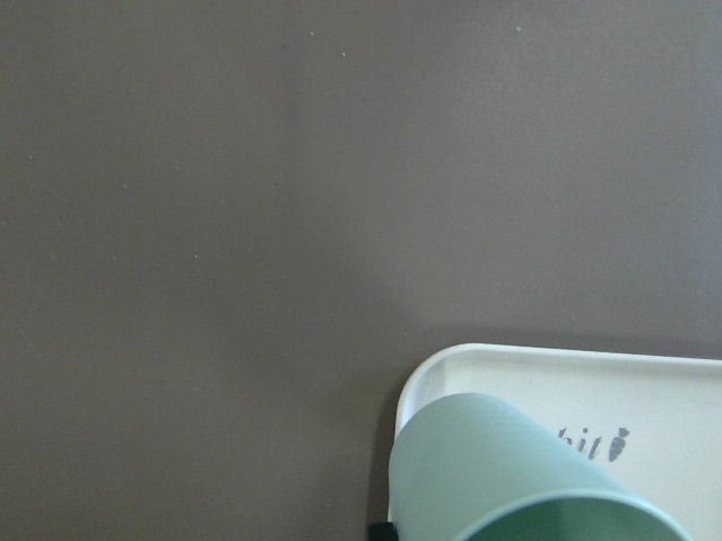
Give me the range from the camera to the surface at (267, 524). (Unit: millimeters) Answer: 233 mm
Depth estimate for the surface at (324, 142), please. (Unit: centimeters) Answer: 24.2 cm
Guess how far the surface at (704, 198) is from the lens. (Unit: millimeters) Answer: 265 mm
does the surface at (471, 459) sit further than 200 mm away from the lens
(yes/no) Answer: no
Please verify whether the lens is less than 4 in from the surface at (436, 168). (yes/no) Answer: no
